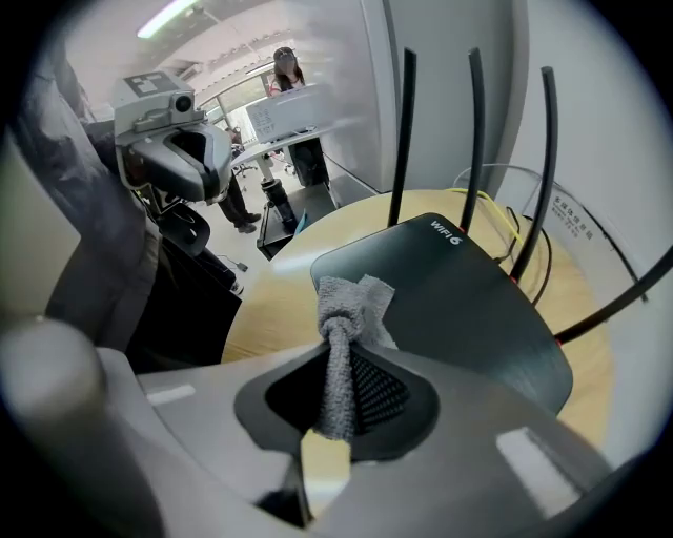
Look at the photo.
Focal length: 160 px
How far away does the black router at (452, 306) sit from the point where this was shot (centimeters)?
11.1 cm
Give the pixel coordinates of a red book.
not in view
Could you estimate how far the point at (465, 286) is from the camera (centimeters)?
11.7 cm
